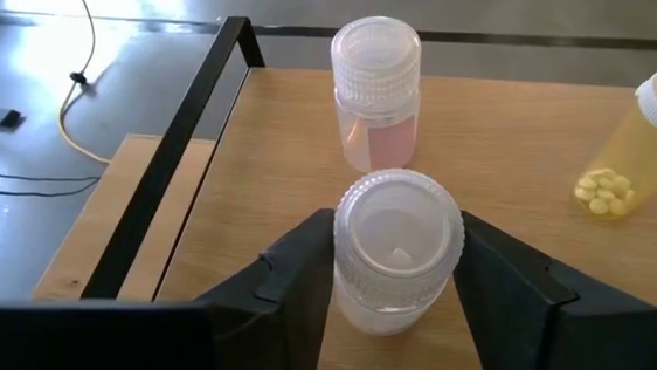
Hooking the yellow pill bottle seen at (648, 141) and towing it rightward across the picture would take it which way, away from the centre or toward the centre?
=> Away from the centre
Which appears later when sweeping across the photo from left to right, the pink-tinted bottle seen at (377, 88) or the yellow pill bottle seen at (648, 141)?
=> The yellow pill bottle
